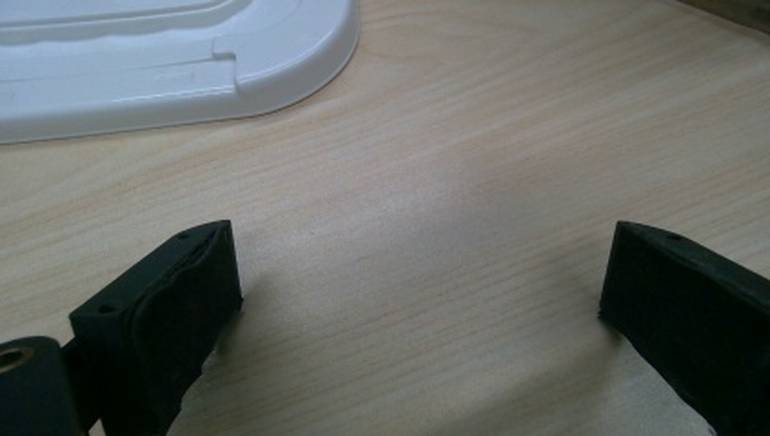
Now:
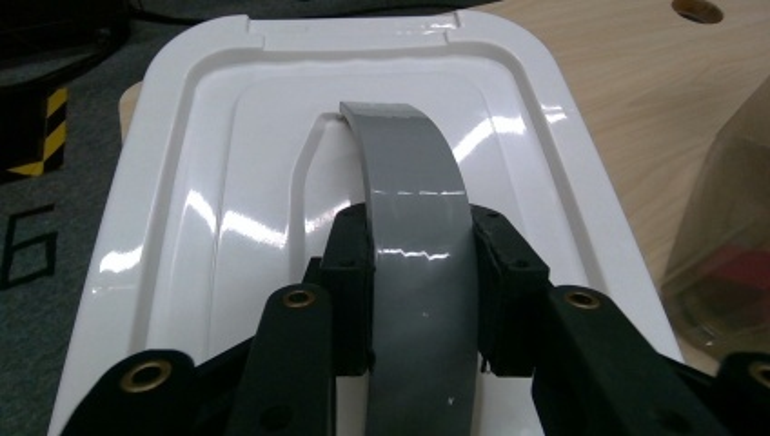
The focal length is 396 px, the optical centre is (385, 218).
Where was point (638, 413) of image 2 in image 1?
on the gripper
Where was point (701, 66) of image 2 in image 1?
out of view
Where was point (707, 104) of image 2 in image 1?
out of view
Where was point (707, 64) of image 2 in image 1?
out of view
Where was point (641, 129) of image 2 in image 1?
out of view
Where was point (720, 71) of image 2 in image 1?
out of view
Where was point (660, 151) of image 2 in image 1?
out of view
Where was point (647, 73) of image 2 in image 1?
out of view
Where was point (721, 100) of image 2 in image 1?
out of view
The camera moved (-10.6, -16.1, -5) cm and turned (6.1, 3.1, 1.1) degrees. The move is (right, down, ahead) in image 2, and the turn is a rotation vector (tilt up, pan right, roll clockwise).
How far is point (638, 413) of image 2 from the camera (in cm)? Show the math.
Match in image 1: it moves with the camera, so can't triangulate
Estimated depth ≈ 4.7 cm
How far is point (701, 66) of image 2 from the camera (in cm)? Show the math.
Match in image 1: out of view, so can't triangulate
Estimated depth ≈ 36.4 cm
